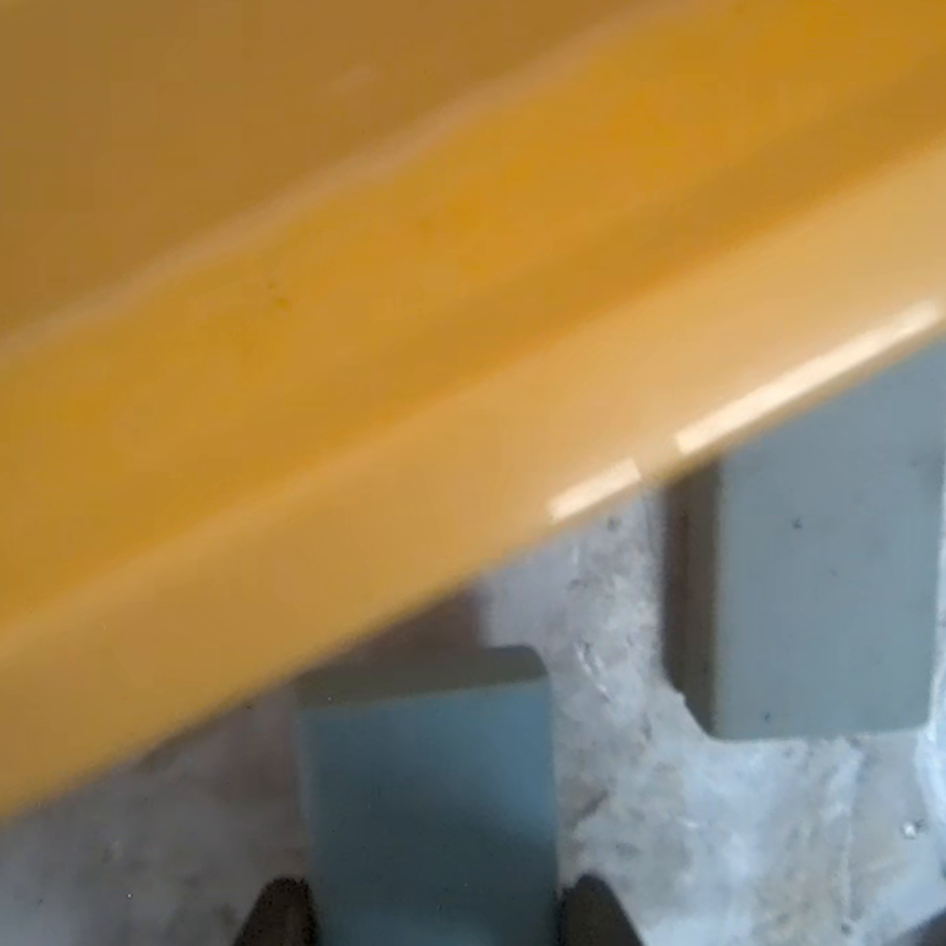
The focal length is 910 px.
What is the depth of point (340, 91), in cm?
8.7
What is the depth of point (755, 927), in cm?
11.0
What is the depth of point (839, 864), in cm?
10.9
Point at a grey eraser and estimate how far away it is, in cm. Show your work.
Position in the image: (815, 512)
Endpoints: (677, 536), (940, 541)
Size in pixels = sqrt((940 - 677)^2 + (541 - 536)^2) = 263 px
True size ≈ 2.6 cm
Distance = focal length * true size / size in pixels = 910 * 2.6 / 263 = 9.0 cm
